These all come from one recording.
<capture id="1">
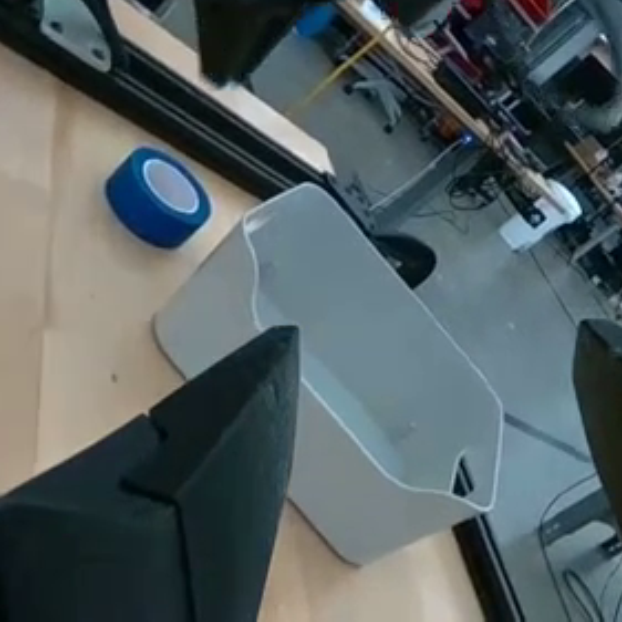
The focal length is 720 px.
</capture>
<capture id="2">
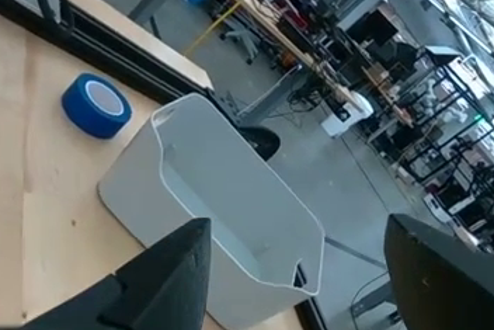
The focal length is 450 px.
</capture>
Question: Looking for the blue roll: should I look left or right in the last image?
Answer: left

